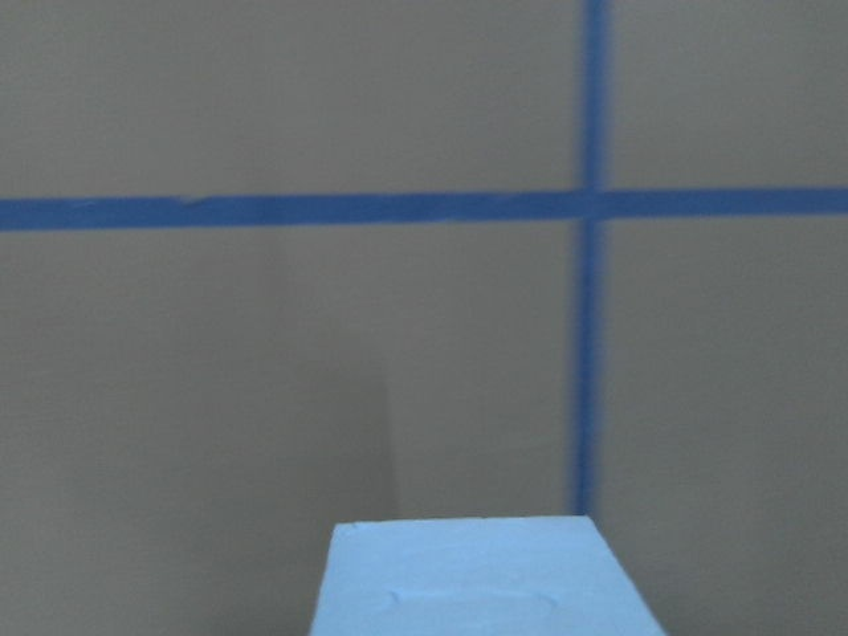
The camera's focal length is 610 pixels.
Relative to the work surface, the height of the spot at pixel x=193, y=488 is 0.0 cm.
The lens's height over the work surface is 22.8 cm.
